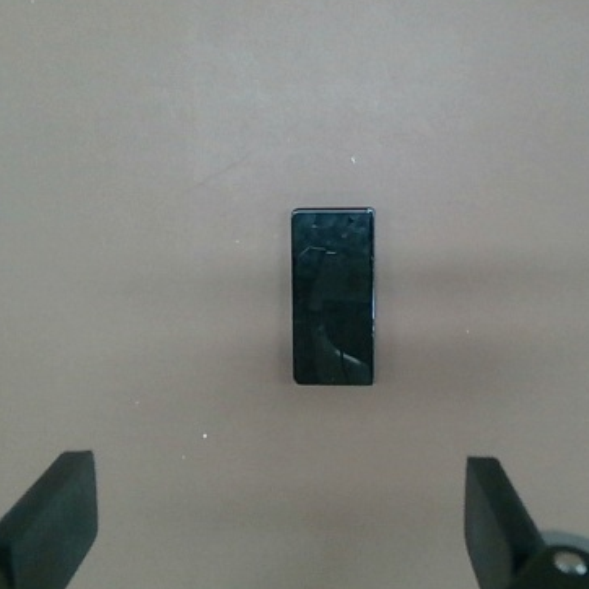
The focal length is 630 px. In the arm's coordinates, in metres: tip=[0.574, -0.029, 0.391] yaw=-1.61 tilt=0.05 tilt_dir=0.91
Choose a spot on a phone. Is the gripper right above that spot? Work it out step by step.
Phone: pixel (332, 239)
Where the gripper would land: (328, 271)
Gap right in the image ≈ 0.004 m
Gap up in the image ≈ 0.027 m
Image right, in the arm's axes = (cos(yaw), sin(yaw)) = (cos(-1.61), sin(-1.61)) = (-0.039, -0.999)
Image up, in the arm's axes = (-sin(yaw), cos(yaw)) = (0.999, -0.039)
Move = gap right × image right + gap up × image up = 0.004 × (-0.039, -0.999) + 0.027 × (0.999, -0.039) = (0.027, -0.005) m
Goal = tip + move = (0.574, -0.029) + (0.027, -0.005) = (0.601, -0.034) m
Length of the move = √(0.027² + (-0.005)²) = 0.027 m
Lined up (within 0.02 m)? 0.027 ≥ 0.02, so no
